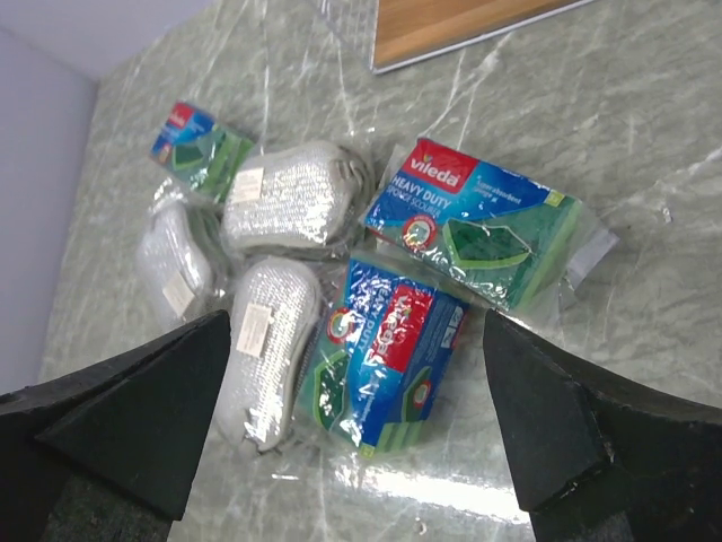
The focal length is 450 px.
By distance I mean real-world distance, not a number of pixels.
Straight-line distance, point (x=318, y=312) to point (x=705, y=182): 26.8 centimetres.
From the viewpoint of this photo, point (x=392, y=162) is 39.4 centimetres away.
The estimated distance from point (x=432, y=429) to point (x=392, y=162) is 22.5 centimetres.
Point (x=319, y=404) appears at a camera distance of 30.0 centimetres.
